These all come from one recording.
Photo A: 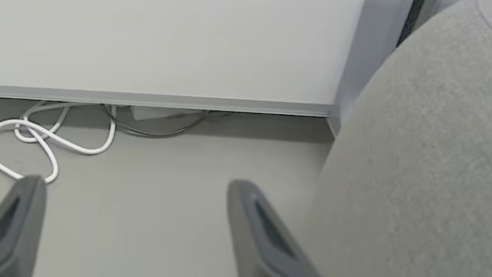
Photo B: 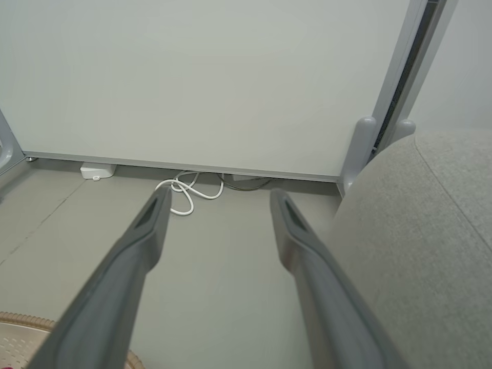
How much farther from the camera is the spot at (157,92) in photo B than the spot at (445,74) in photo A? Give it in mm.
294 millimeters.
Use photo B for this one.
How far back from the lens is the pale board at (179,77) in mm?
530 millimeters.
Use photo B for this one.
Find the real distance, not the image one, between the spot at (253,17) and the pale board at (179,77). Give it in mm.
190 millimeters.
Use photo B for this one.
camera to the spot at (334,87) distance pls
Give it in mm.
523 millimeters.
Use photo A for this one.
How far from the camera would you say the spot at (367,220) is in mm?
279 millimeters.
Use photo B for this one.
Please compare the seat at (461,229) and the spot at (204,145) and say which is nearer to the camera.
The seat at (461,229).
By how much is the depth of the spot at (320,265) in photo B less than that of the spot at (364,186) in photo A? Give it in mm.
220 millimeters.
